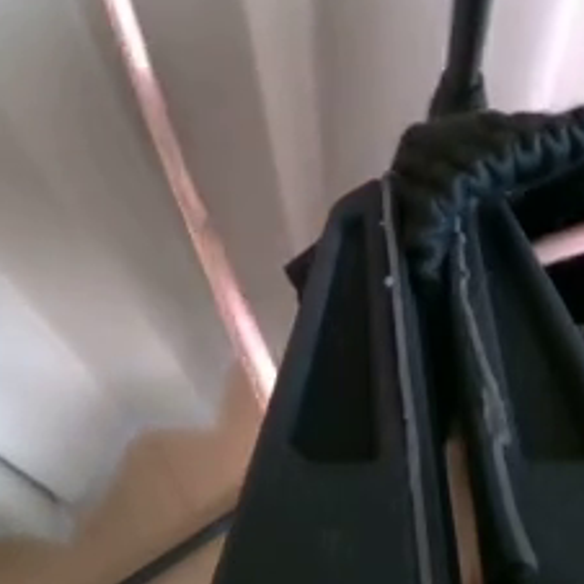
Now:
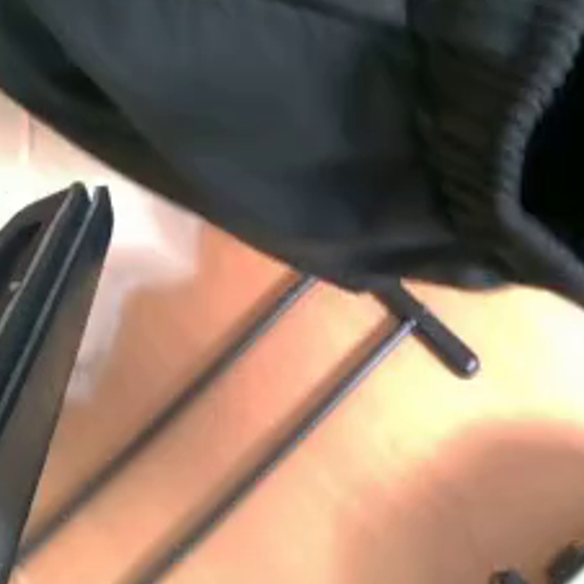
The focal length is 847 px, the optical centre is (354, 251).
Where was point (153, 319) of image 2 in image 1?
[152, 460]
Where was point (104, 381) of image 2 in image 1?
[88, 525]
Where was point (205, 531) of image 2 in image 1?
out of view
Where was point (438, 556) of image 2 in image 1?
out of view
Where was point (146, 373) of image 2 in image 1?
[129, 520]
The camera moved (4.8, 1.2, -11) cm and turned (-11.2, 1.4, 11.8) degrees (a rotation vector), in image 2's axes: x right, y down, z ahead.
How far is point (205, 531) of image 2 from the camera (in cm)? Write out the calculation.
Same point in image 1: out of view, so can't triangulate
Depth by eye ≈ 131.1 cm
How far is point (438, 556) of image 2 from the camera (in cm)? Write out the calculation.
Same point in image 1: out of view, so can't triangulate
Depth by eye ≈ 125.8 cm
